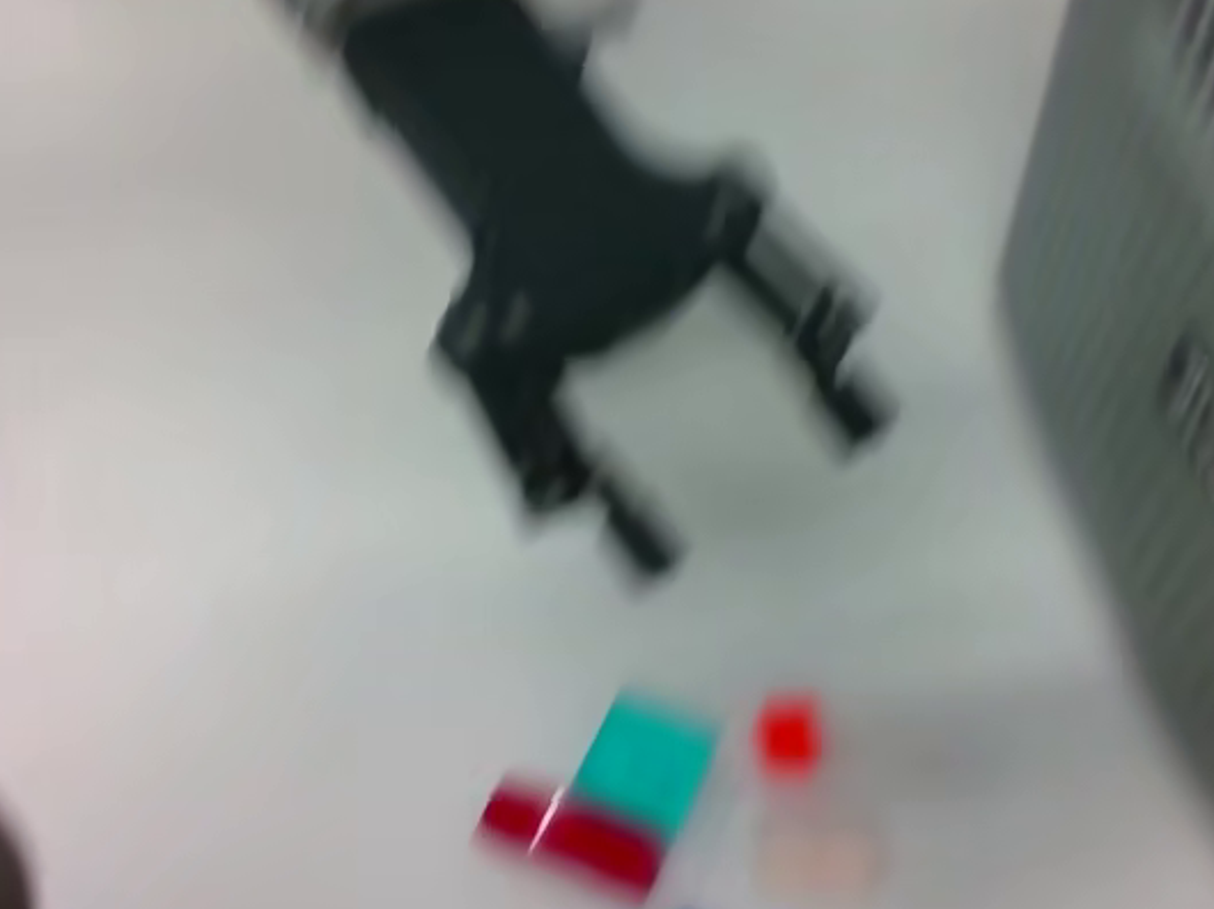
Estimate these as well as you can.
(1) Before I do anything, I need to know how wide the small red block at 792,744 is.
Solution: 1.8 centimeters
(2) Looking at the teal block at 648,758, how wide is it?
Solution: 3.1 centimeters
(3) Find the true width of the long dark red block at 542,820.
Solution: 1.8 centimeters
(4) real length of the long dark red block at 542,820?
Solution: 5.0 centimeters
